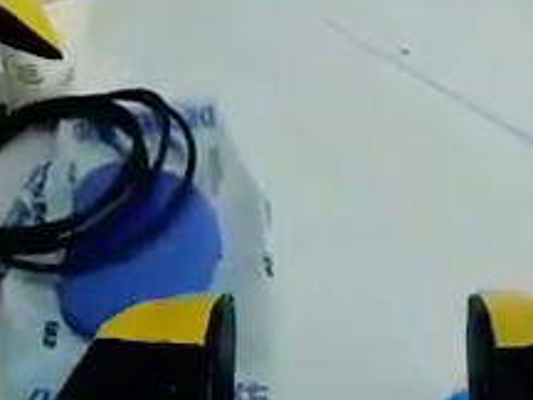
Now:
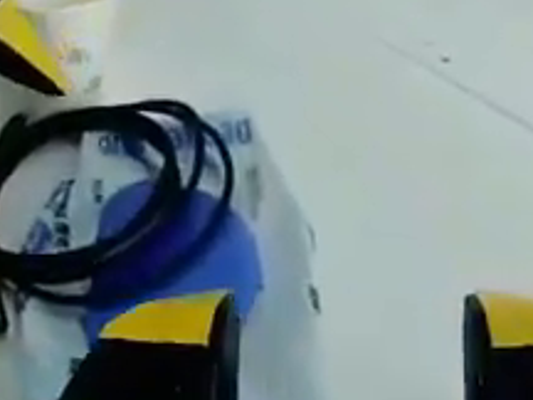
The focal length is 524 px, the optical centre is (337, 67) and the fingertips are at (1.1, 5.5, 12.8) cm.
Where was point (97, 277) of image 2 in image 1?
[71, 248]
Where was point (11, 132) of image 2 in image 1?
out of view
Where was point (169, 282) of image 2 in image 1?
[135, 253]
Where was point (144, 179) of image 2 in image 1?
[114, 161]
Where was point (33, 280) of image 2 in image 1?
[13, 252]
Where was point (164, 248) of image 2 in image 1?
[131, 221]
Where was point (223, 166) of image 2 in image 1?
[186, 148]
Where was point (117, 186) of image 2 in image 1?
[89, 168]
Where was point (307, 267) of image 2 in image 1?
[262, 238]
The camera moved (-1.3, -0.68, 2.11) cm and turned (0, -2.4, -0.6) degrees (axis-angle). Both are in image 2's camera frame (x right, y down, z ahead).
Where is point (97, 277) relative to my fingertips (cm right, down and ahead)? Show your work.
Match in image 1: (71, 248)
Lens distortion: too large to triangulate
Estimated depth ≈ 19.0 cm
Right of the camera ≈ -10.1 cm
Down from the camera ≈ 8.8 cm
Offset = (right, down, depth) − fingertips = (-10.1, 8.8, 19.0) − (1.1, 5.5, 12.8) = (-11.2, 3.3, 6.2) cm
Between the fingers? no
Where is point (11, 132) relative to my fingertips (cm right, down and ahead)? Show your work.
Match in image 1: out of view, so can't triangulate
Estimated depth ≈ 26.3 cm
Right of the camera ≈ -19.2 cm
Down from the camera ≈ 3.8 cm
Offset = (right, down, depth) − fingertips = (-19.2, 3.8, 26.3) − (1.1, 5.5, 12.8) = (-20.3, -1.7, 13.5) cm
Between the fingers? no
